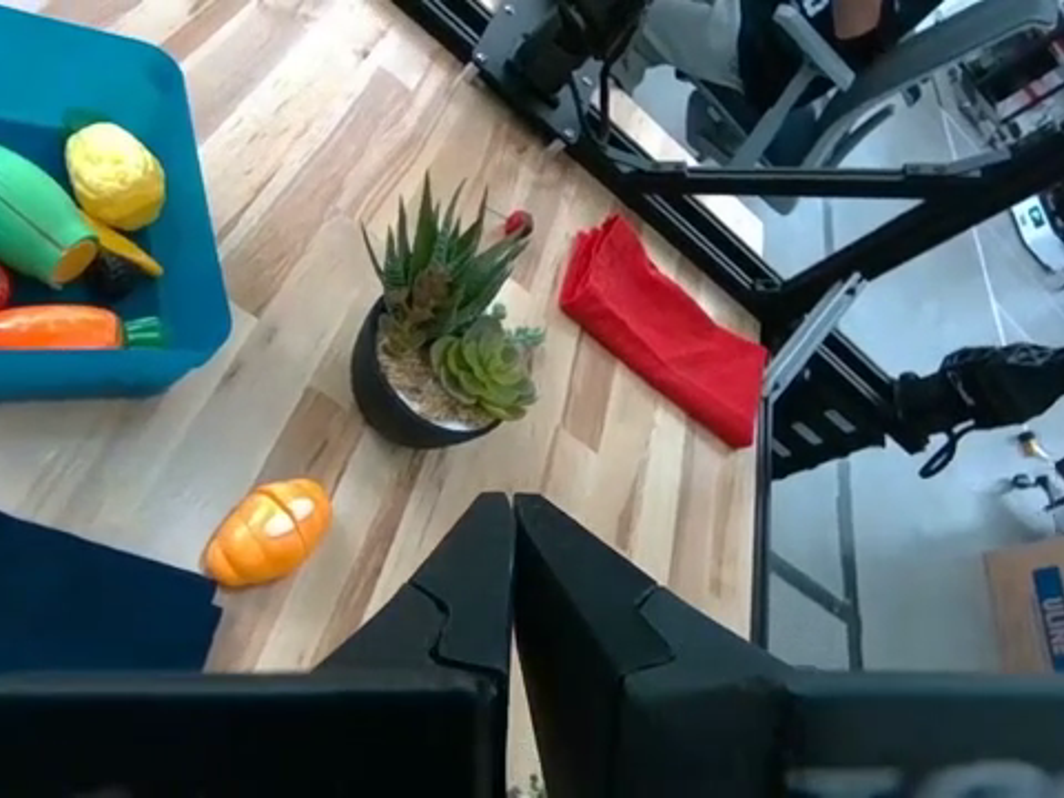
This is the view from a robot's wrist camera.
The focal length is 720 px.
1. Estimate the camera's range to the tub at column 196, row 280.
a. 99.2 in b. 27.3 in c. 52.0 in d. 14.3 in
d
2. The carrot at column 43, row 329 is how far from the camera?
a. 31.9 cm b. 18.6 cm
a
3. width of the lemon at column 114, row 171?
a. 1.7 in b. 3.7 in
a
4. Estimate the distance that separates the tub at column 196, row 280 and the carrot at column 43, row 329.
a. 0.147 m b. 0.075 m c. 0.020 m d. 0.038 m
b
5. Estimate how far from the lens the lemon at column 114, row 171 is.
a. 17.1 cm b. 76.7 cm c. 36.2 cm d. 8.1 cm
c
